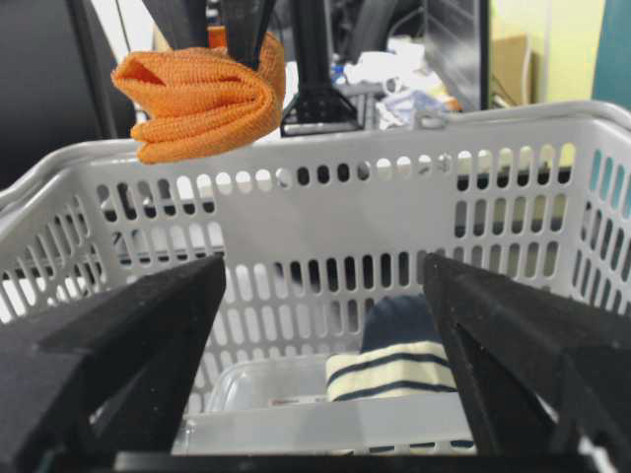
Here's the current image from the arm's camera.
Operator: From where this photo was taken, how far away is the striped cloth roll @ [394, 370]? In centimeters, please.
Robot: 38.1 cm
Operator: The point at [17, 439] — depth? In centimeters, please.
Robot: 8.0 cm
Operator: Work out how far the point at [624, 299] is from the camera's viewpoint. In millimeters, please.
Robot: 435 mm
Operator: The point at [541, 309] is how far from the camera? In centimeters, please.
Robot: 10.5 cm
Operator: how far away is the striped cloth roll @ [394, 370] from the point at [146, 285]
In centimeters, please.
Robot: 27.8 cm
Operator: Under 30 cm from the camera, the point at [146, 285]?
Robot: Yes
